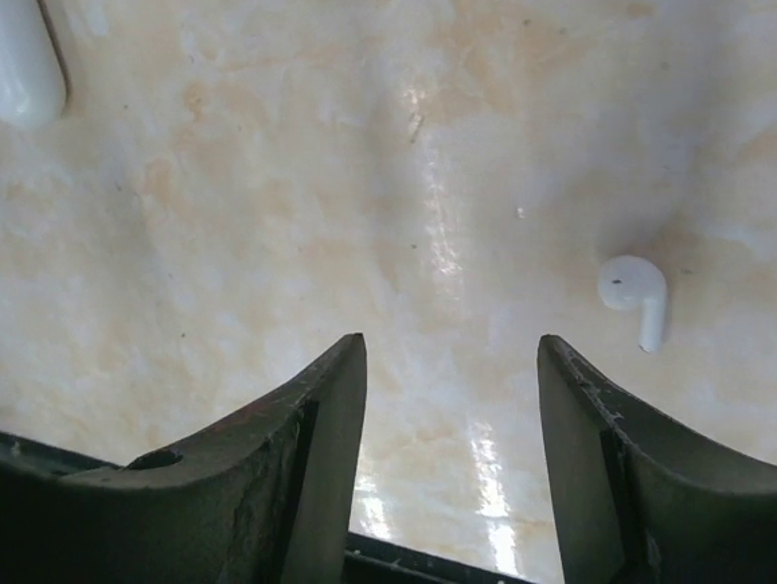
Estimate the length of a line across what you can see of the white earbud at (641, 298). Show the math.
Actual size ≈ 2.5 cm
Endpoints: (609, 260), (663, 324)
Size in the image = √((663 − 609)² + (324 − 260)²) = 84 px
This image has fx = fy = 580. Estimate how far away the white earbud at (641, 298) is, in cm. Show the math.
Depth = focal length × actual size / size in the image = 580 × 2.5 / 84 = 17.3 cm
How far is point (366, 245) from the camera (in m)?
0.21
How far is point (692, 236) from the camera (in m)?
0.16
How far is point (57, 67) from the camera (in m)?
0.24
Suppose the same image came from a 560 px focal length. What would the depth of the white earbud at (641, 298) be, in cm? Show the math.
Depth = focal length × actual size / size in the image = 560 × 2.5 / 84 = 16.7 cm
